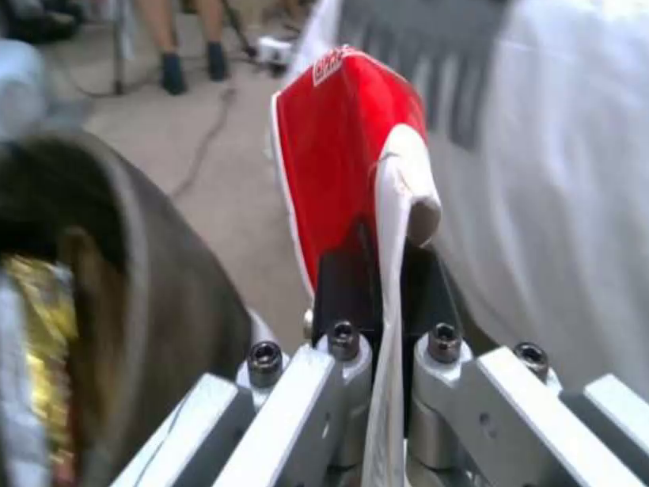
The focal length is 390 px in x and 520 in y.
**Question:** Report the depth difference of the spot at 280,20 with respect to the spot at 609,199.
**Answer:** 76.4 in

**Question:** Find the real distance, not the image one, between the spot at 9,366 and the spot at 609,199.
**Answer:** 19.1 in

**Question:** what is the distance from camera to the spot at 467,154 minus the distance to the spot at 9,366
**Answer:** 4.8 in

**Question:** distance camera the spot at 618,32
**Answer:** 11.1 in

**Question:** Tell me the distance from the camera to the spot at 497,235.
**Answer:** 16.0 in

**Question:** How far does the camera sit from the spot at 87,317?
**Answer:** 13.3 in

